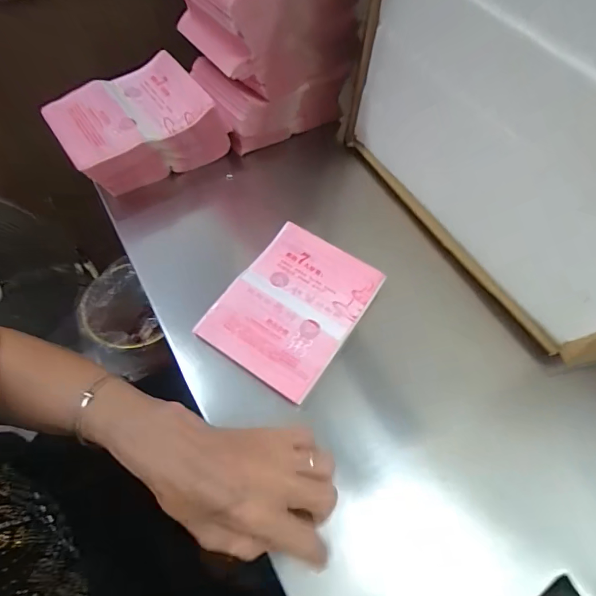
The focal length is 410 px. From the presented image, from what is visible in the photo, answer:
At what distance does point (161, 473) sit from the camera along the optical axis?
270mm

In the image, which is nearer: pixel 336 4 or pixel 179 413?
pixel 179 413

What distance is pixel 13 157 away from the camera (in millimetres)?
832

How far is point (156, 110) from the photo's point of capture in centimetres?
46.4

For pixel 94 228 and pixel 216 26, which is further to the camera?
pixel 94 228

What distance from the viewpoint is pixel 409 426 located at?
0.714 metres

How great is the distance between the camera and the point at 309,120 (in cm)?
54.2

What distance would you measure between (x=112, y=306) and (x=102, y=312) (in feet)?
0.080

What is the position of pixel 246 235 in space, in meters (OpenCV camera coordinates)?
(-0.088, -0.106, 0.694)

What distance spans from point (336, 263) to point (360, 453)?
18.13 inches

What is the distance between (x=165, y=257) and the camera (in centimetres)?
75.3

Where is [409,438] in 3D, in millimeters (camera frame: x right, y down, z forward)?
(195, 246, 712)

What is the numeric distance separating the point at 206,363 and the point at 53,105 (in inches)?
21.48

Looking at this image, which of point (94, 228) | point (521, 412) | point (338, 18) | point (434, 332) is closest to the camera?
point (338, 18)

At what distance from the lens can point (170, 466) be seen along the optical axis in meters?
0.272

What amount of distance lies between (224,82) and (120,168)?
6.46 inches

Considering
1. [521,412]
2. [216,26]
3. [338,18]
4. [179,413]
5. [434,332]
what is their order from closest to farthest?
[179,413], [216,26], [338,18], [521,412], [434,332]

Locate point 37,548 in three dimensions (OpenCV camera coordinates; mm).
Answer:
(-180, 174, 281)

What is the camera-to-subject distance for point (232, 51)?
16.81 inches

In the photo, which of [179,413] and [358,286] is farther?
[358,286]

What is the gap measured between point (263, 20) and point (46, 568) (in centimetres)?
49.8

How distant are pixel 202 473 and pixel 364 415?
0.535 m

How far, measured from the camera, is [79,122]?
44.8 centimetres
